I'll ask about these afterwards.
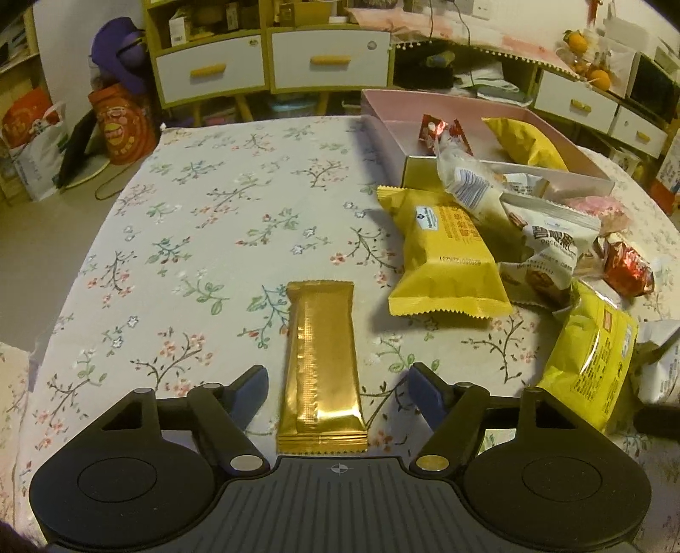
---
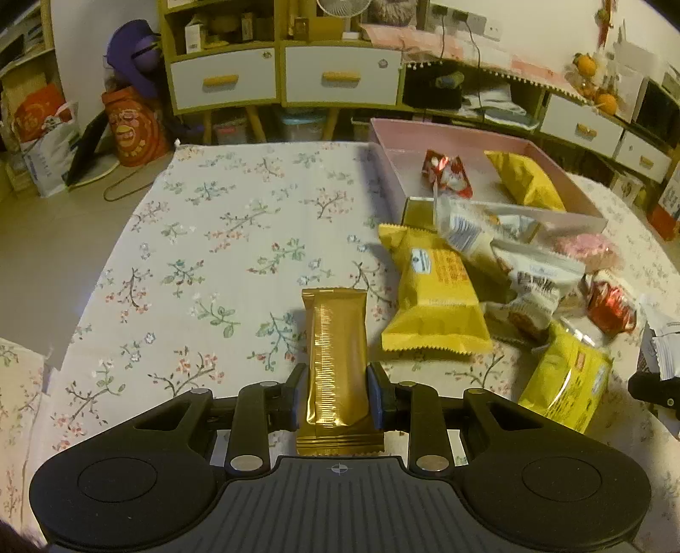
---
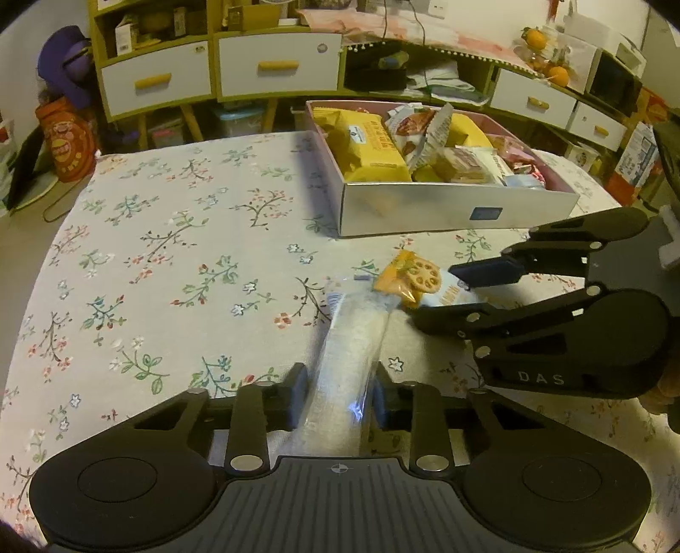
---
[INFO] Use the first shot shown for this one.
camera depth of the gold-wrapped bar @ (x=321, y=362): 6.0 in
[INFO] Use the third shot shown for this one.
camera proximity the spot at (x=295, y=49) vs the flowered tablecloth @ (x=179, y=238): The flowered tablecloth @ (x=179, y=238)
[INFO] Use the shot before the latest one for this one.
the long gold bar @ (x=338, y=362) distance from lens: 6.0 in
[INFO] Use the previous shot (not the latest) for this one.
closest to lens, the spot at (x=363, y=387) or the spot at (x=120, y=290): The spot at (x=363, y=387)
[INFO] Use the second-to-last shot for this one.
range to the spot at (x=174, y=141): 41.7 in
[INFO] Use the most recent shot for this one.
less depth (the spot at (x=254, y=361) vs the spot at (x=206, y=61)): The spot at (x=254, y=361)
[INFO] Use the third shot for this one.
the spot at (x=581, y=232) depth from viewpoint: 5.7 in
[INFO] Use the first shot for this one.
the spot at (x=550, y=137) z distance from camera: 12.7 in
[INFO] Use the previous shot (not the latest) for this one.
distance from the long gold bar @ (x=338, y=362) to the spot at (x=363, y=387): 0.7 in
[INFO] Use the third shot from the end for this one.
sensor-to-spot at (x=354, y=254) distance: 8.7 in
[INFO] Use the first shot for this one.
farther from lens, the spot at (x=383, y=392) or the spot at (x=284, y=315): The spot at (x=284, y=315)
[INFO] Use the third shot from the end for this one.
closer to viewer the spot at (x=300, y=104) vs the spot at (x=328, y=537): The spot at (x=328, y=537)
